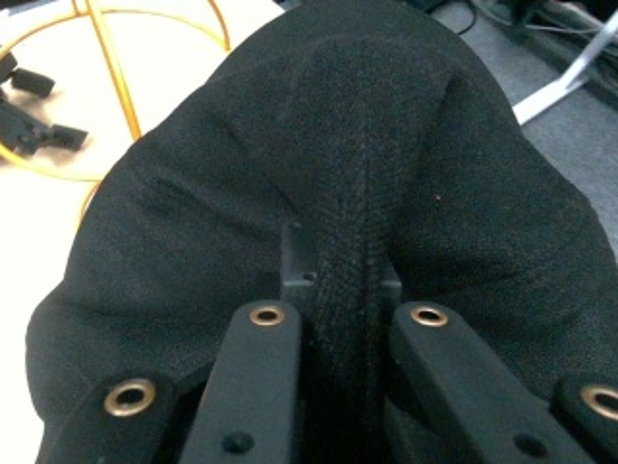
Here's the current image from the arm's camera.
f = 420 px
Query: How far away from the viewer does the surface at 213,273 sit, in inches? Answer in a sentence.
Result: The surface at 213,273 lies at roughly 4.9 inches from the camera.
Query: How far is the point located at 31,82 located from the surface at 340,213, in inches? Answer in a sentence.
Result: Going straight from the point located at 31,82 to the surface at 340,213 covers 19.7 inches.
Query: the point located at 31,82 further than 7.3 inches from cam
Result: Yes
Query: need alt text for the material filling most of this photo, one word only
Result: Fabric
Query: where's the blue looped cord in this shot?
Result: The looped cord at the top left is yellow-orange, not blue.
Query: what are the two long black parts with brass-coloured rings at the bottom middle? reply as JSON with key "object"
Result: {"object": "gripper fingers"}
